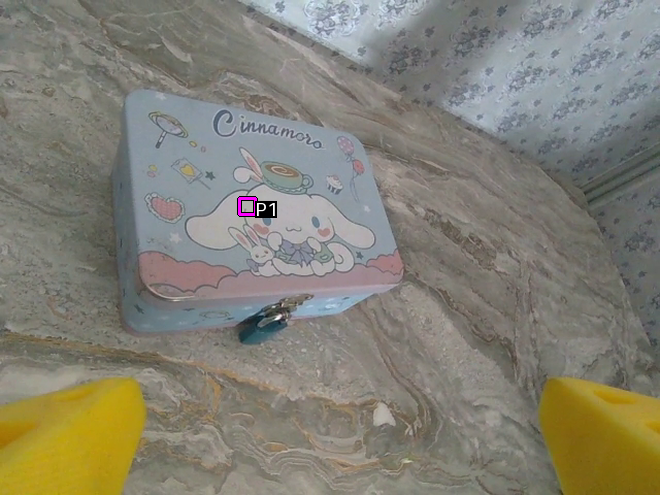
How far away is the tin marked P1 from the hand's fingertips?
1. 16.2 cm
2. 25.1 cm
1. 16.2 cm
